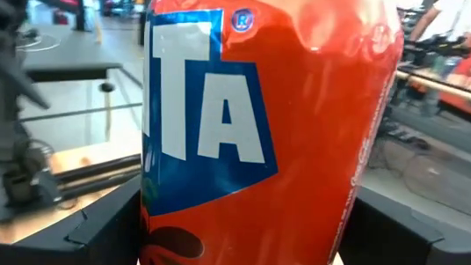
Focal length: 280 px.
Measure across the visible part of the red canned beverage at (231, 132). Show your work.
Actual size ~ 5.7 cm
Edge pixels: (142, 131), (373, 136)
Size in the image = sqrt((373 - 142)**2 + (136 - 131)**2) = 231 px
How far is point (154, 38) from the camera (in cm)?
6.5
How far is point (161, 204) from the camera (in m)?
0.072
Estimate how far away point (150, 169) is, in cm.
7.3
